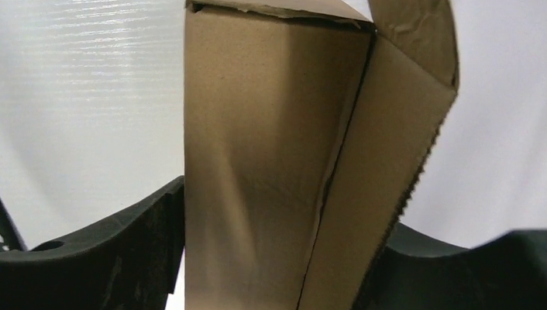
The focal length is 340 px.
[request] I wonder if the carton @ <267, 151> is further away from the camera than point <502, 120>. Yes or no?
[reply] no
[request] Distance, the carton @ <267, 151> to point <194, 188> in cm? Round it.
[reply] It's about 3 centimetres.
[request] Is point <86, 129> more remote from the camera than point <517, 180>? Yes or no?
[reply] no
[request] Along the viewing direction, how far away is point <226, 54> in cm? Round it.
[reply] Roughly 9 centimetres from the viewpoint.
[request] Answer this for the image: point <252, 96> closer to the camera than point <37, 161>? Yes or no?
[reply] yes
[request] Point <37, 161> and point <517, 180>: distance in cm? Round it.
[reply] That's roughly 35 centimetres.
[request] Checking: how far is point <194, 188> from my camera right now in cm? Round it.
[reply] Looks like 11 centimetres.
